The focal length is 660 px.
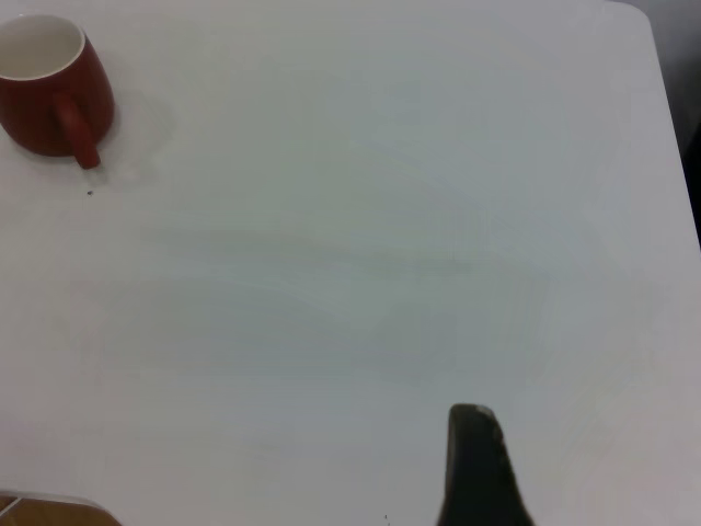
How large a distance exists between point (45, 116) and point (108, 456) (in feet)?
0.87

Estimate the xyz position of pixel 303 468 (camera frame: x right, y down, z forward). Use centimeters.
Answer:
(-2.8, 13.6, 45.5)

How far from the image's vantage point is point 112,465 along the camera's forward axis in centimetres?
45.1

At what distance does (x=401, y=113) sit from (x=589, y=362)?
277 mm

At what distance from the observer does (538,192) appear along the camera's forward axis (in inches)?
22.88

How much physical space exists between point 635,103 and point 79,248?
1.699 feet

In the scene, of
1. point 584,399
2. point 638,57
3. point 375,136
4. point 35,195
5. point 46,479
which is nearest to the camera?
point 46,479

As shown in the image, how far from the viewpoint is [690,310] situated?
529mm

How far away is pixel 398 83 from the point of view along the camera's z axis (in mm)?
638

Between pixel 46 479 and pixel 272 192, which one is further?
pixel 272 192

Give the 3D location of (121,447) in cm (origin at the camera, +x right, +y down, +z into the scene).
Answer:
(-15.2, 12.2, 45.7)

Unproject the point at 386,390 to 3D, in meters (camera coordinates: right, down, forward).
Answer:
(0.030, 0.089, 0.486)

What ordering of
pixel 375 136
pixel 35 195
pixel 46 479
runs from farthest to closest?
pixel 375 136
pixel 35 195
pixel 46 479

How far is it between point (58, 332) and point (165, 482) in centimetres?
14.2

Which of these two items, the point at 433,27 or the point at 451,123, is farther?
the point at 433,27

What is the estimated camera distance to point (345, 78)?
0.64 m

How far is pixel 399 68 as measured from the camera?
0.65 m

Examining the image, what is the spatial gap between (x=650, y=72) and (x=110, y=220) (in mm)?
527

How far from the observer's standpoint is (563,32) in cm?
68.3

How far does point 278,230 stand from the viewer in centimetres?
55.0

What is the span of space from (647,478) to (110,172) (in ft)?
1.57

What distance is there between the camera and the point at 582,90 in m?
0.64
